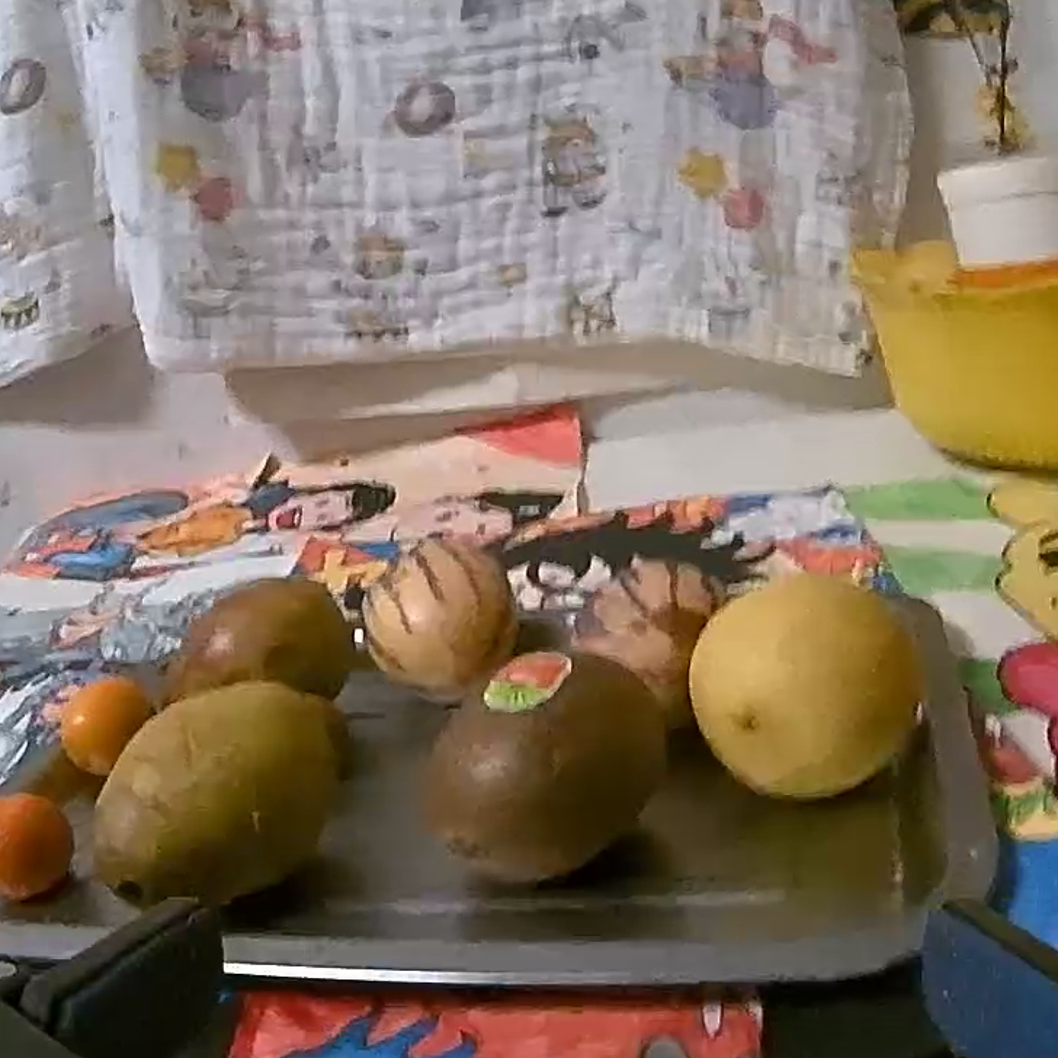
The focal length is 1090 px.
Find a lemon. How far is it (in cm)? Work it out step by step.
Location: (804, 686)
Opposite edges: (702, 735), (915, 635)
Size in the image = sqrt((915 - 702)^2 + (735 - 635)^2) = 235 px
Physical size: about 5.8 cm
Distance = focal length * physical size / size in the image = 1090 * 5.8 / 235 = 26.9 cm
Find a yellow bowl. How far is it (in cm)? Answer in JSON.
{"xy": [1041, 359], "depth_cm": 44.3}
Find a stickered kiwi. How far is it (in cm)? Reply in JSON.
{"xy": [547, 766], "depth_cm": 23.9}
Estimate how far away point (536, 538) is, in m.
0.508
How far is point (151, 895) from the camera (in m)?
0.243
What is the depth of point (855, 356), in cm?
61.1
